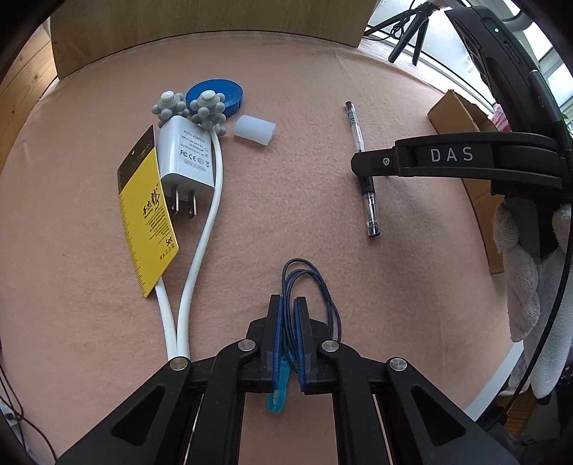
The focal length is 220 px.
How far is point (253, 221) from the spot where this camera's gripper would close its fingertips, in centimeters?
5.5

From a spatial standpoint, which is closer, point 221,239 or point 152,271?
point 152,271

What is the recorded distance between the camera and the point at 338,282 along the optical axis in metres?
0.143

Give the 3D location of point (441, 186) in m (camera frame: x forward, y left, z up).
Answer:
(0.201, -0.174, 0.065)

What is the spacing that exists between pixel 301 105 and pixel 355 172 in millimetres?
88

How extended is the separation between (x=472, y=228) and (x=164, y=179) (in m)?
0.310

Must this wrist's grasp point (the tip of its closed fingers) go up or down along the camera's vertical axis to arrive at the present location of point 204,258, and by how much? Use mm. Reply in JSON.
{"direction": "up", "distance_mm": 26}

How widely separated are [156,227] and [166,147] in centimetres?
4.7

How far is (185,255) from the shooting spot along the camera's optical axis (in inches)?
4.89

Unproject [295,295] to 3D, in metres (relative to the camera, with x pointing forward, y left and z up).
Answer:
(0.134, -0.005, -0.032)

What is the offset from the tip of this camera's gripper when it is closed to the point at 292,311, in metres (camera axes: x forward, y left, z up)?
(-0.001, -0.003, -0.006)

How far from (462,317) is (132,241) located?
0.951 ft

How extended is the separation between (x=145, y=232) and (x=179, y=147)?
5.1 cm

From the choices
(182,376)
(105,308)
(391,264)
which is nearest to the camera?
(182,376)

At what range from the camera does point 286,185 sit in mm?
152

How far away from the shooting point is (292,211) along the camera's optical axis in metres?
0.148

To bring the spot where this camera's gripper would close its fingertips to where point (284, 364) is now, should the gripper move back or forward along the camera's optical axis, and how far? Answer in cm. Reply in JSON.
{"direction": "back", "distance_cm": 2.0}

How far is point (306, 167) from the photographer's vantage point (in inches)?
6.31

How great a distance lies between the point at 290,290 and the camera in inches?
5.22

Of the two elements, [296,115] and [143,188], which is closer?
[143,188]

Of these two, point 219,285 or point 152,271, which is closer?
point 152,271

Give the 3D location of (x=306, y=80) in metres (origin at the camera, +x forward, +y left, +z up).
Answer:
(0.195, -0.020, 0.182)

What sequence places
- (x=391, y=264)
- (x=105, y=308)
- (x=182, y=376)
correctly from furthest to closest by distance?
(x=391, y=264) > (x=105, y=308) > (x=182, y=376)

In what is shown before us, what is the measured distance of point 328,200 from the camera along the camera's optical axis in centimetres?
15.7

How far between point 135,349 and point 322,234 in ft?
0.479

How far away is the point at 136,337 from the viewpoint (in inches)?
4.06

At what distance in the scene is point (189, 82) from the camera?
0.529 feet
